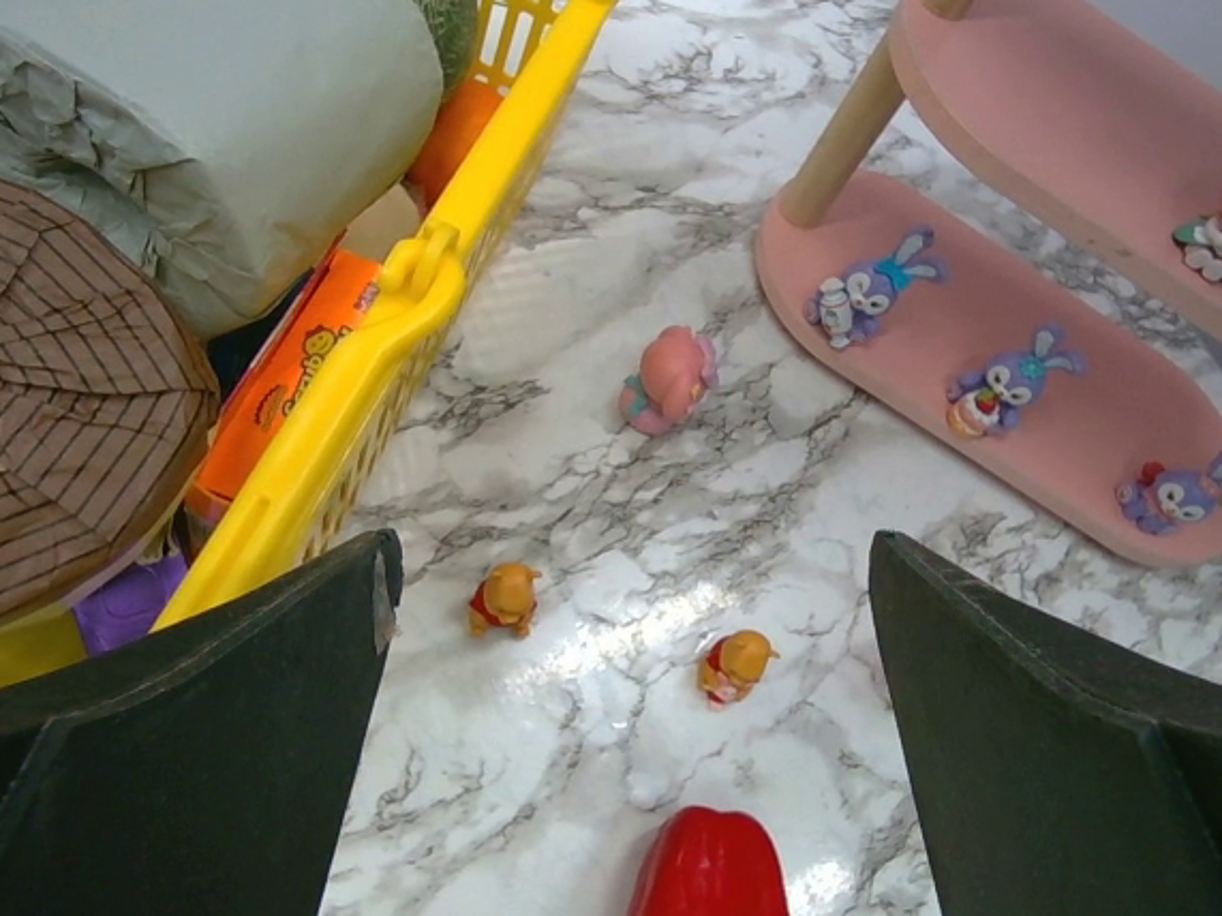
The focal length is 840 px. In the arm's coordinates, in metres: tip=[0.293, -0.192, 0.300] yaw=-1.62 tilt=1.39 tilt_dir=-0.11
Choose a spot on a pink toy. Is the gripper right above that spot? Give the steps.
Pink toy: at (677, 371)
Spot straight below the gripper: (464, 770)
Gap right in the picture ≈ 0.084 m
Gap up in the picture ≈ 0.198 m
Picture right, in the arm's axes = (cos(yaw), sin(yaw)) = (cos(-1.62), sin(-1.62)) = (-0.049, -0.999)
Picture up, in the arm's axes = (-sin(yaw), cos(yaw)) = (0.999, -0.049)
Move = gap right * picture right + gap up * picture up = 0.084 * (-0.049, -0.999) + 0.198 * (0.999, -0.049) = (0.194, -0.094) m
New position = tip + move = (0.293, -0.192) + (0.194, -0.094) = (0.487, -0.286) m
Distance to move = sqrt(0.194^2 + (-0.094)^2) = 0.216 m
Lined up (within 0.02 m)? 0.216 >= 0.02, so no
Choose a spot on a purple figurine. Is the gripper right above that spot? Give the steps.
Purple figurine: at (848, 302)
Spot straight below the gripper: (464, 770)
Gap right in the picture ≈ 0.190 m
Gap up in the picture ≈ 0.264 m
Picture right, in the arm's axes = (cos(yaw), sin(yaw)) = (cos(-1.62), sin(-1.62)) = (-0.049, -0.999)
Picture up, in the arm's axes = (-sin(yaw), cos(yaw)) = (0.999, -0.049)
Move = gap right * picture right + gap up * picture up = 0.190 * (-0.049, -0.999) + 0.264 * (0.999, -0.049) = (0.254, -0.203) m
New position = tip + move = (0.293, -0.192) + (0.254, -0.203) = (0.547, -0.395) m
Distance to move = sqrt(0.254^2 + (-0.203)^2) = 0.325 m
Lined up (within 0.02 m)? 0.325 >= 0.02, so no
